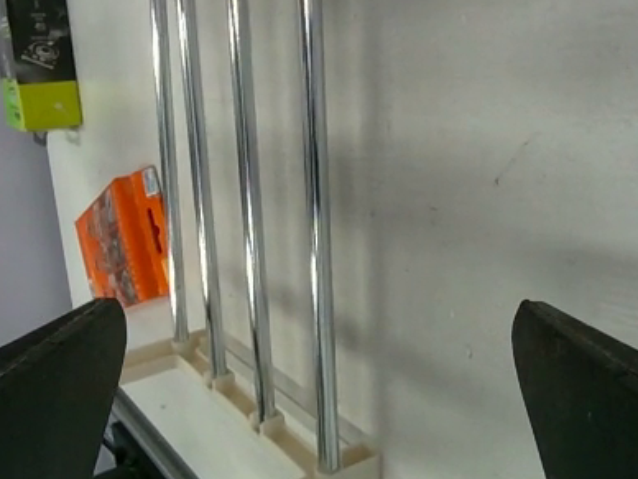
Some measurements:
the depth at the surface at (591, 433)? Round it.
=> approx. 11 cm
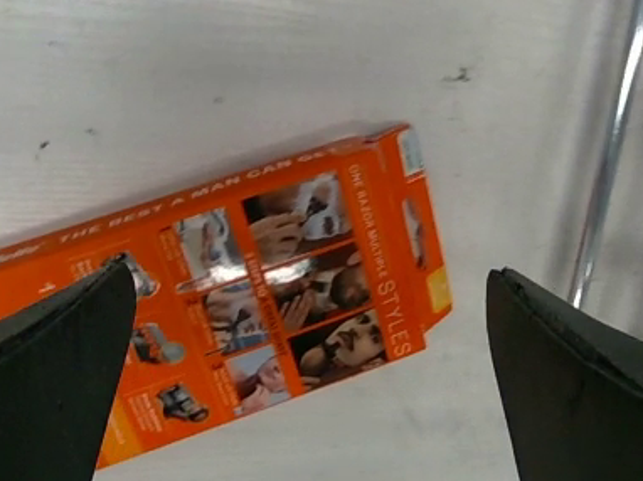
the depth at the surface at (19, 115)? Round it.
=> approx. 26 cm
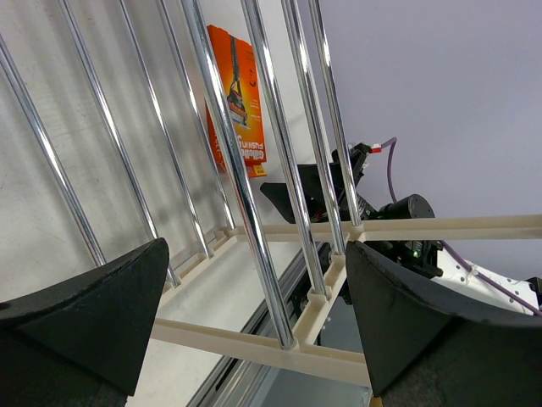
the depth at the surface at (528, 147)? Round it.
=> approx. 69 cm
